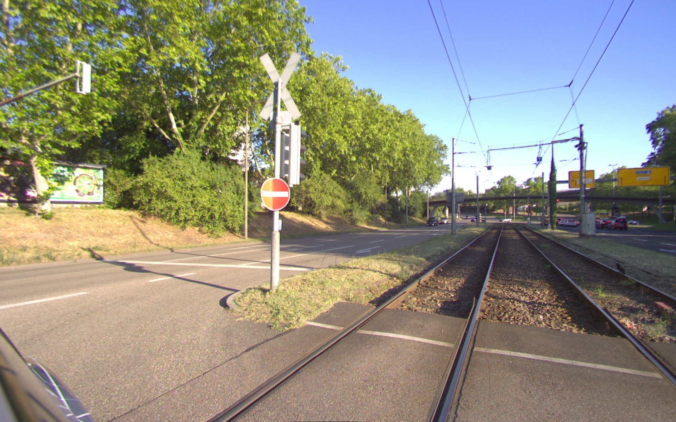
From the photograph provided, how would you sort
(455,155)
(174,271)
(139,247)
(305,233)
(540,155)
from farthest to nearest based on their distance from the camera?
(305,233)
(455,155)
(540,155)
(139,247)
(174,271)

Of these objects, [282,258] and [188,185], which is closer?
[282,258]

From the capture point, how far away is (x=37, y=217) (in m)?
17.8

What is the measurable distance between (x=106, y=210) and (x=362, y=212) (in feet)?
117

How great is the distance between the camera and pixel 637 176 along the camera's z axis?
126 feet

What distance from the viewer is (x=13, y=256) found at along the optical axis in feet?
34.6

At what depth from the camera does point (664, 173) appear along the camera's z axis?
37.2 meters

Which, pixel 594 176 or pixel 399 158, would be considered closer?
pixel 594 176

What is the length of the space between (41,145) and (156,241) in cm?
796

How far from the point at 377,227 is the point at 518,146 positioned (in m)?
28.7

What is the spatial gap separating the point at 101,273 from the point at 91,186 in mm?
18714

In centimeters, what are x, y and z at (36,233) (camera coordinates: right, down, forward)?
(-1410, 110, 1672)

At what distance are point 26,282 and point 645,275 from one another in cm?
1688

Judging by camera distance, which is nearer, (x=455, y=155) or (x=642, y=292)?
(x=642, y=292)

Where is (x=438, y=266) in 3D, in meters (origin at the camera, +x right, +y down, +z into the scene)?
(3.57, 1.88, 11.89)

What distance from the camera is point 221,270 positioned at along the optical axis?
11.1m

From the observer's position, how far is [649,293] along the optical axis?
777cm

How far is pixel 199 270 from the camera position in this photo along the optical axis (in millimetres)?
10850

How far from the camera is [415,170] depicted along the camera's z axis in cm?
6429

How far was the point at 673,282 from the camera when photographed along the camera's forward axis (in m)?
8.61

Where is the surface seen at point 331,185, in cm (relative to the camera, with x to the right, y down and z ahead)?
(-22, -286, 4229)

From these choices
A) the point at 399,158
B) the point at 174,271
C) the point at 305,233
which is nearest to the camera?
the point at 174,271

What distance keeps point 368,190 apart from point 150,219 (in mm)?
32126
